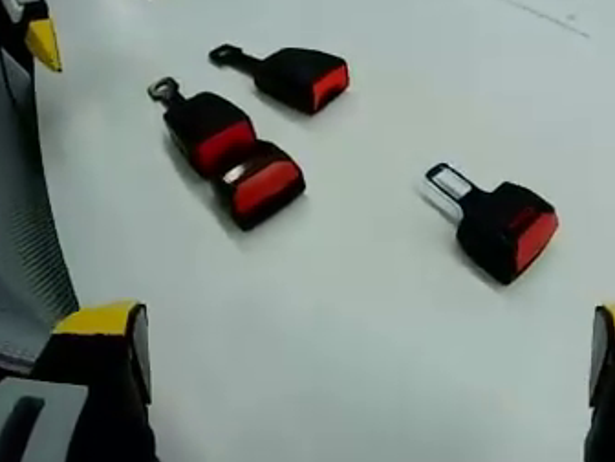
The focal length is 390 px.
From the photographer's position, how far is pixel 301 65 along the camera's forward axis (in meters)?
0.309

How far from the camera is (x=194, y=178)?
0.286m

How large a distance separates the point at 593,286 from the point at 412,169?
0.155 m

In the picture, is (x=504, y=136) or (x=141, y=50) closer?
(x=504, y=136)

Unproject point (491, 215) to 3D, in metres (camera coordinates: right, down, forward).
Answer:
(0.108, -0.006, 0.212)

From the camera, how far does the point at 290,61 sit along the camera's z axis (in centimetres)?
31.6

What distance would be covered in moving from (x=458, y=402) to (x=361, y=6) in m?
0.487

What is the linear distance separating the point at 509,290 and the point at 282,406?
5.67 inches

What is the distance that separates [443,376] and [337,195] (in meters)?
0.139

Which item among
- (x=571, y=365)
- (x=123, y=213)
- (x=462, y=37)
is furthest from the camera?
(x=462, y=37)

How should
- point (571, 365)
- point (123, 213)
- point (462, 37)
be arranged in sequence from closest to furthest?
point (571, 365), point (123, 213), point (462, 37)

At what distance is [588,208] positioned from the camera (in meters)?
0.235

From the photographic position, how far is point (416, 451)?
16.5 cm

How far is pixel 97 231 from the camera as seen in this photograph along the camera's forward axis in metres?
0.259

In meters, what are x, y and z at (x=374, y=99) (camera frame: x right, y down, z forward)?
(0.059, -0.115, 0.327)

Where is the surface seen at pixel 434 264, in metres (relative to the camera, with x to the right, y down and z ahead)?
(0.076, 0.022, 0.227)

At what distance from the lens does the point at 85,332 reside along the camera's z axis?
9.0cm

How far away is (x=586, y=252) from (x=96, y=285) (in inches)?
12.93

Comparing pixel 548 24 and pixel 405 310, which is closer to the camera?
pixel 405 310

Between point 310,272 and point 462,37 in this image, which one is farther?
point 462,37

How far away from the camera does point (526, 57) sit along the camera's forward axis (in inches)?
14.33

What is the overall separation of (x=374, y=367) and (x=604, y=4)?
2.574 feet

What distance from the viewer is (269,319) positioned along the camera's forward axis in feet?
0.707
